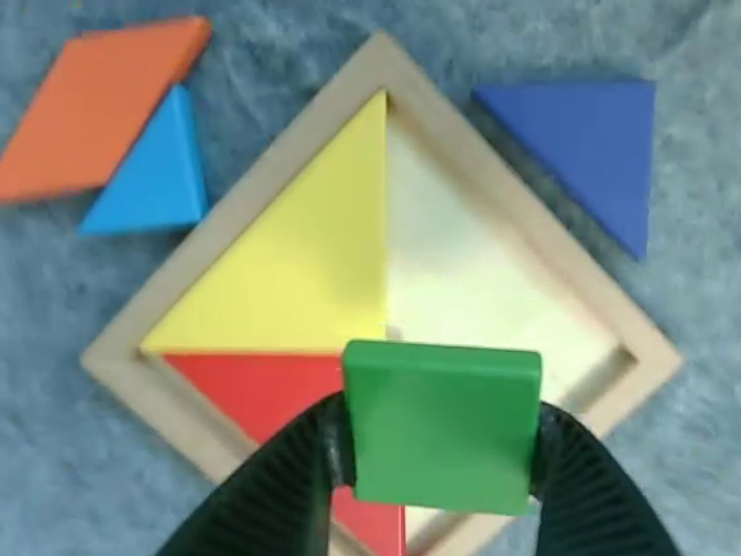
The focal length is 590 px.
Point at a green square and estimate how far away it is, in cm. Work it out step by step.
Pixel: (441, 425)
Edge pixels: (320, 419), (537, 434)
Size in the image = √((537 − 320)² + (434 − 419)²) = 218 px
Real size ≈ 4.0 cm
Distance from the camera = focal length × real size / size in the image = 590 × 4.0 / 218 = 10.8 cm
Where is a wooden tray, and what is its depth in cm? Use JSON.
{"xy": [634, 366], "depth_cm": 16.9}
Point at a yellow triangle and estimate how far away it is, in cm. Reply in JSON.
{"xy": [289, 273], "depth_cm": 16.0}
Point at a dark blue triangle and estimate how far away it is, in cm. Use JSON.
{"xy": [588, 139], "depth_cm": 15.8}
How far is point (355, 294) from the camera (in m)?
0.162
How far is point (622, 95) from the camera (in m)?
0.156
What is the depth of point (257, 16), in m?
0.158
